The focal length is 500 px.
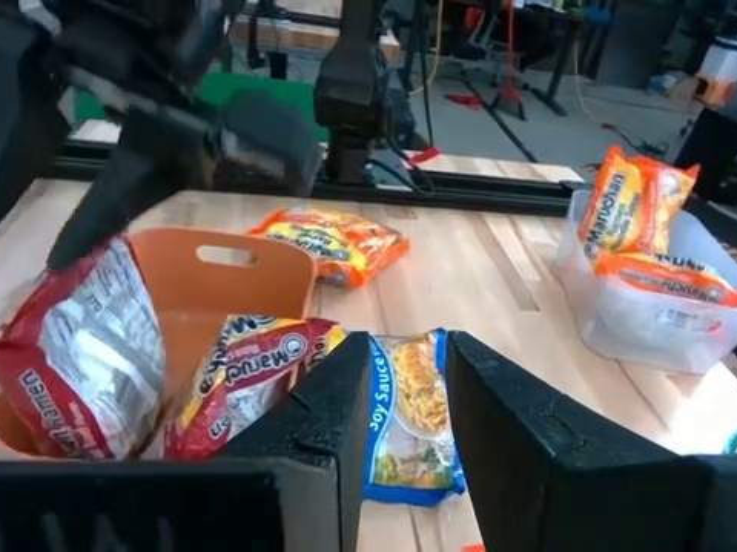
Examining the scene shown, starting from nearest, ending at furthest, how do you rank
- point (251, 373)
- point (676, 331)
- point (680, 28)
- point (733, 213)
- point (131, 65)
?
point (131, 65) → point (251, 373) → point (676, 331) → point (733, 213) → point (680, 28)

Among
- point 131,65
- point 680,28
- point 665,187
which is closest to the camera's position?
point 131,65

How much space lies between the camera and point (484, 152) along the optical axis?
3.136 meters

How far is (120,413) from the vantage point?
0.259 m

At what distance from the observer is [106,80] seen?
0.210 m

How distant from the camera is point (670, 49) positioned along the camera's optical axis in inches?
184.39

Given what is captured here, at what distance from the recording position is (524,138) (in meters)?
3.483

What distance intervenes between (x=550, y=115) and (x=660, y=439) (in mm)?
4149

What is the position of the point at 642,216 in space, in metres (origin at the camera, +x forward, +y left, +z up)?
(0.518, -0.288, 0.062)

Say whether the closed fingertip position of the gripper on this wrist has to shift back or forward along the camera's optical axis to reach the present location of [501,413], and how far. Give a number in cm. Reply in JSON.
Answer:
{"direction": "back", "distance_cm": 3.6}

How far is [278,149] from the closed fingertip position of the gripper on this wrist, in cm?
12.4

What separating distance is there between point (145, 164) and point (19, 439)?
156 millimetres

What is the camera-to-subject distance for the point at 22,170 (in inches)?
8.31

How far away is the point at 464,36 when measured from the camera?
159.74 inches

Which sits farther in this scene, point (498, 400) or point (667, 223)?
point (667, 223)

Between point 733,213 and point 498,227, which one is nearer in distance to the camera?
point 498,227

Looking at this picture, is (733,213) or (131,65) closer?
(131,65)

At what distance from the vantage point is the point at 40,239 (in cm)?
46.7

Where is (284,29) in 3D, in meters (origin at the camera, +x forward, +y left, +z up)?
(1.470, 0.247, 0.733)

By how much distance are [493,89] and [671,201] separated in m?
4.187

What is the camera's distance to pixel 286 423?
0.066m

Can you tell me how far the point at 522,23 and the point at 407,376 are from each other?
13.939ft

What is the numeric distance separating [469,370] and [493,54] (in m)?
4.584

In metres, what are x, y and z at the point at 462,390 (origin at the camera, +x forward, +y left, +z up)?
(0.091, -0.017, -0.021)

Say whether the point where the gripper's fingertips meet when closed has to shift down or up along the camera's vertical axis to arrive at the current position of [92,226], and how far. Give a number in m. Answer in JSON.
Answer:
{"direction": "up", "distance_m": 0.038}

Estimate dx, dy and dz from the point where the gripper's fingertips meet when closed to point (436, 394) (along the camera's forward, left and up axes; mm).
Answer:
(239, -37, -65)

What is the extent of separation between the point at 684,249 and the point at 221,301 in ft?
1.604
